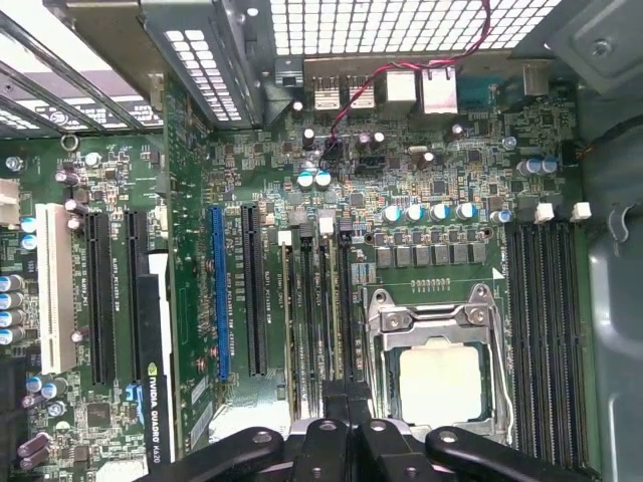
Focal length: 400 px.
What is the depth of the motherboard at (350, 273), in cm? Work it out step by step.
Physical size: about 31.2 cm
Endpoints: (7, 283), (586, 267)
Size in pixels = sqrt((586 - 7)^2 + (283 - 267)^2) = 579 px
Depth = focal length * physical size / size in pixels = 400 * 31.2 / 579 = 21.6 cm
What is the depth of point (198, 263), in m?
0.17
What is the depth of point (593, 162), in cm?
21.5
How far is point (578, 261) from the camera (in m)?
0.22
